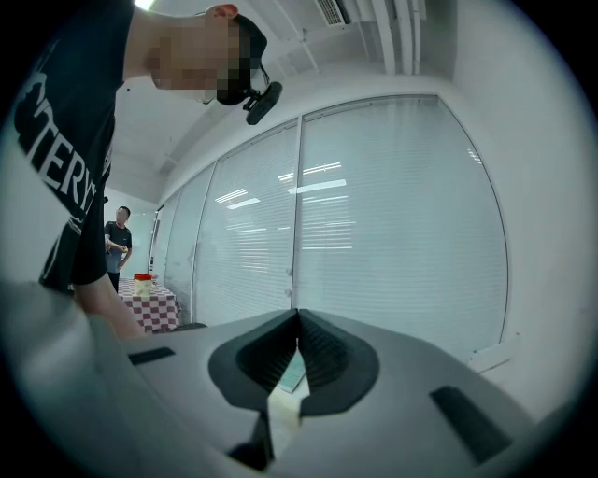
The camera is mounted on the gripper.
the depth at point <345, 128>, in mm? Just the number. 753
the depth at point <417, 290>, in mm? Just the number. 465
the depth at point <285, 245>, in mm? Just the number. 766
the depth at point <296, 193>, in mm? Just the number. 803
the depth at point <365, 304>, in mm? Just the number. 548
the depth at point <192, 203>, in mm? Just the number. 1399
